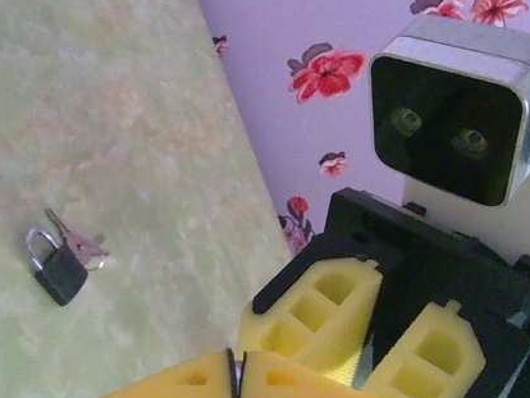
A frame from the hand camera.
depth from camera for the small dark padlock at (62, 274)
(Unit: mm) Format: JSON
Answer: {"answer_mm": 328}
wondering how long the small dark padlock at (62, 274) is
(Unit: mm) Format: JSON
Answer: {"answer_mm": 49}
